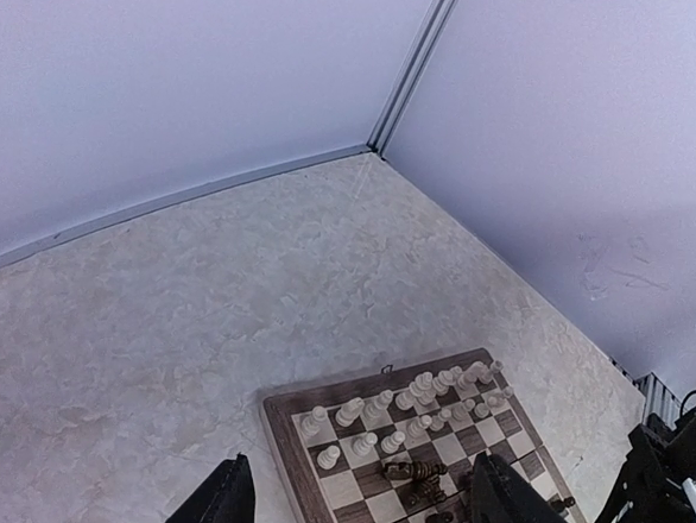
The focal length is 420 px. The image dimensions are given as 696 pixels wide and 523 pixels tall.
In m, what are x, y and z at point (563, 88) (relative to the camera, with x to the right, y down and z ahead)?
(0.360, -0.292, 0.601)

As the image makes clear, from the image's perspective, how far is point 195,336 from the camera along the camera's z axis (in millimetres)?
400

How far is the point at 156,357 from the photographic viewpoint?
1.206 ft

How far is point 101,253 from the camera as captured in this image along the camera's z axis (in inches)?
16.64

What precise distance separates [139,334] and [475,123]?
65.7cm

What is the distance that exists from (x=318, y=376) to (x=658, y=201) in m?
0.601

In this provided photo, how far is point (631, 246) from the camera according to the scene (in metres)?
0.617

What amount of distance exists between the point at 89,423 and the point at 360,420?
24.8 cm

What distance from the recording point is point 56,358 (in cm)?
32.3

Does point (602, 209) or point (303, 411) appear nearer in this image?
point (303, 411)

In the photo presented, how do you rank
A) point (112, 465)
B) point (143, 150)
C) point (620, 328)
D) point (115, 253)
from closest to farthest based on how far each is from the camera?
point (112, 465) → point (115, 253) → point (143, 150) → point (620, 328)

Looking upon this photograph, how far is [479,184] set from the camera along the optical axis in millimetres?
770

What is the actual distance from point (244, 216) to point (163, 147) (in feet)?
0.471

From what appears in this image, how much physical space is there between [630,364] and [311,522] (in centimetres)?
70.0

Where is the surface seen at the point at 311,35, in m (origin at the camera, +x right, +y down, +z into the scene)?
(-0.053, -0.324, 0.542)

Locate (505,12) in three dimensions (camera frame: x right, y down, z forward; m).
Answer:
(0.273, -0.439, 0.613)

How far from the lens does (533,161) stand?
2.246ft

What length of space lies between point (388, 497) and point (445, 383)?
4.82 inches

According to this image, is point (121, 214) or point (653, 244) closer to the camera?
point (121, 214)

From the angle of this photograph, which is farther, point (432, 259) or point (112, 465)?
point (432, 259)

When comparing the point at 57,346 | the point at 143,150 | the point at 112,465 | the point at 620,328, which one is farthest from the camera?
the point at 620,328

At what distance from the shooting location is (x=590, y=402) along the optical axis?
53.3cm

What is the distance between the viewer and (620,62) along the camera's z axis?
1.706 feet
